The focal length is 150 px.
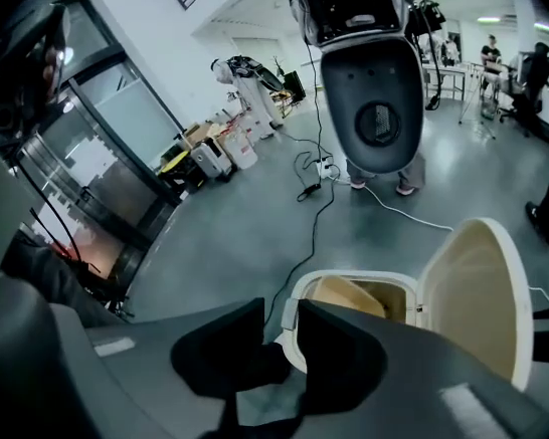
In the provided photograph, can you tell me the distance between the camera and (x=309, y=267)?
2.449 feet

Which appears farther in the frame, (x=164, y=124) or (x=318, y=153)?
(x=164, y=124)

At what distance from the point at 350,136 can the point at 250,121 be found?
7.589ft

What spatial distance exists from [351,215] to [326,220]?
0.148 meters

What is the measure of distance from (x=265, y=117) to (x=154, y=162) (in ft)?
6.371

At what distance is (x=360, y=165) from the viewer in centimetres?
48.3

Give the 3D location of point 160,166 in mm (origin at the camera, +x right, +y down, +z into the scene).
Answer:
(-1901, -901, 2159)

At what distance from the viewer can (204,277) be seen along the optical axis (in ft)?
3.462

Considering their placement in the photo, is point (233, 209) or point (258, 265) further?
point (233, 209)

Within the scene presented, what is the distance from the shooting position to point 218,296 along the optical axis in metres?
0.893

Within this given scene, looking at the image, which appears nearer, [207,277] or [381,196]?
[381,196]

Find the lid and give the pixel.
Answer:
(479,296)

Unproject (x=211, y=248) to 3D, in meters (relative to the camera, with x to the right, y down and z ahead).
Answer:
(-0.532, 0.243, 1.226)

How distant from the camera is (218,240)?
124.2 cm

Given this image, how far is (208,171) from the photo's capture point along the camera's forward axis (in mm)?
1812

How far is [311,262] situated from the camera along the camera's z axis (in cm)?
75.8

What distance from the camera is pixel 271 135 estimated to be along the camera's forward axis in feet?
7.543

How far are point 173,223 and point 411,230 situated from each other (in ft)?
8.309

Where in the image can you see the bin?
(367, 277)
